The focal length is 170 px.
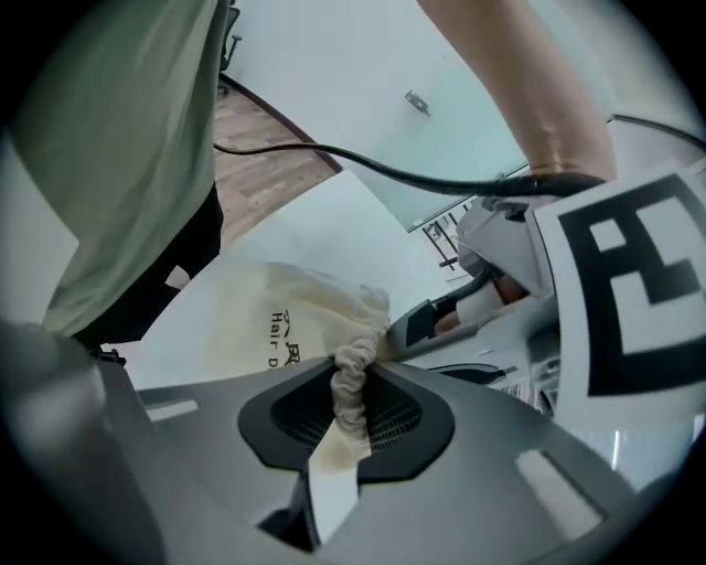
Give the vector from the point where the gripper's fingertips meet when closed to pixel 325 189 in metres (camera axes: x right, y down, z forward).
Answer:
(-0.066, -0.284, 0.295)

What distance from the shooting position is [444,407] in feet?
0.163

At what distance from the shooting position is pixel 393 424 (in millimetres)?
70

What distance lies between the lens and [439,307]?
107 mm

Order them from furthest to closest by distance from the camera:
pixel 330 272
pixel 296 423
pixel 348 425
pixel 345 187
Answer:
pixel 345 187
pixel 330 272
pixel 348 425
pixel 296 423

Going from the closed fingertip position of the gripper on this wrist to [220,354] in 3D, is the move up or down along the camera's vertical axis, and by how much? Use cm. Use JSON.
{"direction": "down", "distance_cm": 5.7}

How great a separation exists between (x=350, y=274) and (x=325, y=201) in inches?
7.57

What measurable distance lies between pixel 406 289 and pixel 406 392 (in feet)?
1.487

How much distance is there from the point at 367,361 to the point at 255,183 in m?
1.468

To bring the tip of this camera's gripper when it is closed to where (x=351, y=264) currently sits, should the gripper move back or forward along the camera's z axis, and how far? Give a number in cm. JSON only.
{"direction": "forward", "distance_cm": 27.9}

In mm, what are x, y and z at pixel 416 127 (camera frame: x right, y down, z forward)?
(466, -1120, 947)

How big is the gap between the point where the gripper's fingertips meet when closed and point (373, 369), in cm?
2.5

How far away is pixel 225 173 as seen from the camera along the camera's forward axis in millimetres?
939

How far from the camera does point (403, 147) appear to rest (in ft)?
3.565

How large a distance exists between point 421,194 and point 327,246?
4.315ft

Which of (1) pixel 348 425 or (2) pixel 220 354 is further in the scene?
(2) pixel 220 354

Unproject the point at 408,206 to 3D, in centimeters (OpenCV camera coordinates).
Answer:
(50.2, -64.9, 142.2)

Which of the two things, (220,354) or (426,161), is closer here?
(220,354)

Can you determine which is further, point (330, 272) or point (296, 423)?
point (330, 272)

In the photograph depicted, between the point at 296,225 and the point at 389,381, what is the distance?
0.324 metres

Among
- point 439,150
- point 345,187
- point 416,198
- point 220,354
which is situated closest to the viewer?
point 220,354

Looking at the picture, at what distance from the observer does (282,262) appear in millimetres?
286

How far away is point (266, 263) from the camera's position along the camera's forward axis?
258mm

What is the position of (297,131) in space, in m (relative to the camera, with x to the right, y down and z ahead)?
(-0.568, -1.461, 1.304)

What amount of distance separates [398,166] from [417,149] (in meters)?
0.202

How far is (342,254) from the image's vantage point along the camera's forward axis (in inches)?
14.84

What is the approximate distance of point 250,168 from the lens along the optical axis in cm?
107.3
